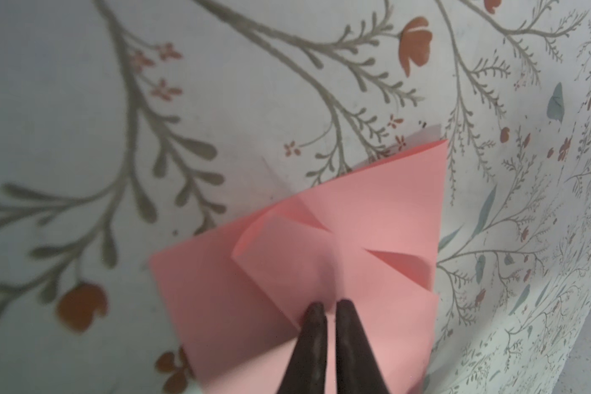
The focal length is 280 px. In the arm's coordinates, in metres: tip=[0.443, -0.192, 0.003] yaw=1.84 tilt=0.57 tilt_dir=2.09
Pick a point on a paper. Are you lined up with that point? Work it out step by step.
Paper: pixel (347, 241)
Where the gripper would land: (323, 307)
Gap right in the picture ≈ 0.008 m
Gap up in the picture ≈ 0.023 m
Picture right, in the arm's axes = (cos(yaw), sin(yaw)) = (cos(1.84), sin(1.84)) = (-0.266, 0.964)
Picture up, in the arm's axes = (-sin(yaw), cos(yaw)) = (-0.964, -0.266)
Move = gap right × picture right + gap up × picture up = 0.008 × (-0.266, 0.964) + 0.023 × (-0.964, -0.266) = (-0.024, 0.002) m
Goal = tip + move = (0.443, -0.192) + (-0.024, 0.002) = (0.419, -0.190) m
Distance to move = √((-0.024)² + 0.002²) = 0.024 m
Lined up (within 0.02 m)? 0.024 ≥ 0.02, so no
